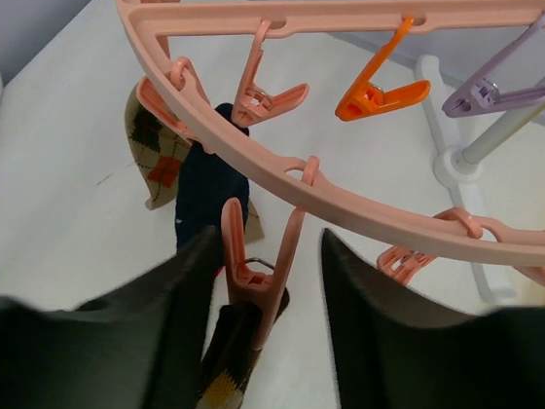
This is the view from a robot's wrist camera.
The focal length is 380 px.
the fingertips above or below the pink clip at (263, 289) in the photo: above
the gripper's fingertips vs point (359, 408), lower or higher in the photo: higher
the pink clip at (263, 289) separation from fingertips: 2.1 centimeters
